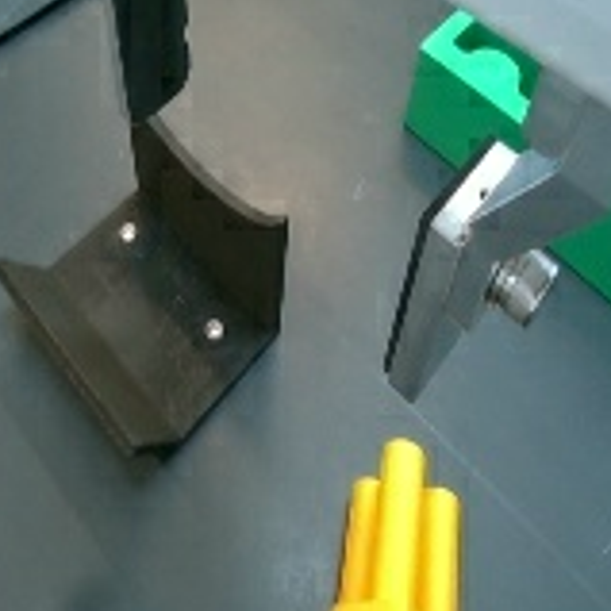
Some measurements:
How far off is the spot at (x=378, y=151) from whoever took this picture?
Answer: 0.423 meters
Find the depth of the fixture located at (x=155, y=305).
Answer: 0.339 meters
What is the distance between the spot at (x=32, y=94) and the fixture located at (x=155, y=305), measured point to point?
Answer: 0.179 meters
